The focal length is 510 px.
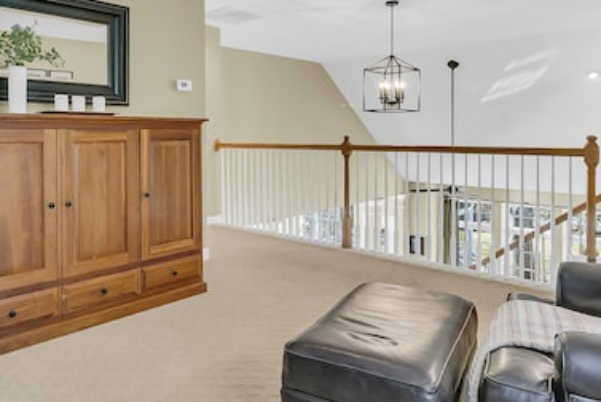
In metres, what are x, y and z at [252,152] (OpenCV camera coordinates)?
(-0.56, -0.57, 5.84)

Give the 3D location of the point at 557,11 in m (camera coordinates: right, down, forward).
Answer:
(2.53, -1.88, 5.13)

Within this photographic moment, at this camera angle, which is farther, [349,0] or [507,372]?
[349,0]

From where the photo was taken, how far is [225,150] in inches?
237

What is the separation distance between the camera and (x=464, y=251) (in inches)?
175

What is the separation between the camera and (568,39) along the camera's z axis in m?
6.07

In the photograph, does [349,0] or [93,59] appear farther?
[349,0]

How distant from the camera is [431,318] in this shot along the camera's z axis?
6.58 feet

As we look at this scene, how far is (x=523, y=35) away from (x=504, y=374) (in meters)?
5.74

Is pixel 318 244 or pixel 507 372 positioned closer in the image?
pixel 507 372

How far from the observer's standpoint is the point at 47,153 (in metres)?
2.64

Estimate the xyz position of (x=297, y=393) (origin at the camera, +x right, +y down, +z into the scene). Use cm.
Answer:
(-2, 62, 175)

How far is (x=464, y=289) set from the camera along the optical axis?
12.6ft

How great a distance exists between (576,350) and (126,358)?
2041 millimetres

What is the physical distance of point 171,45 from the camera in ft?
12.6

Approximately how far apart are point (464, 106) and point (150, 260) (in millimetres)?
6043

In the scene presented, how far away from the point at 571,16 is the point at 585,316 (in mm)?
4418

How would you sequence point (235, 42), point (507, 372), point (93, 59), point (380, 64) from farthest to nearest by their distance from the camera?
point (380, 64) → point (235, 42) → point (93, 59) → point (507, 372)

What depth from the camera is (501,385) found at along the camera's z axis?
1.48 meters

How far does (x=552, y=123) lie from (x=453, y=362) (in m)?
6.71

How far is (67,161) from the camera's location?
2.74 m

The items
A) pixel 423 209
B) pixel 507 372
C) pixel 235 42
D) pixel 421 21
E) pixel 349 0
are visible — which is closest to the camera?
pixel 507 372

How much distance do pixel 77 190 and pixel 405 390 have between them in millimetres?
2085
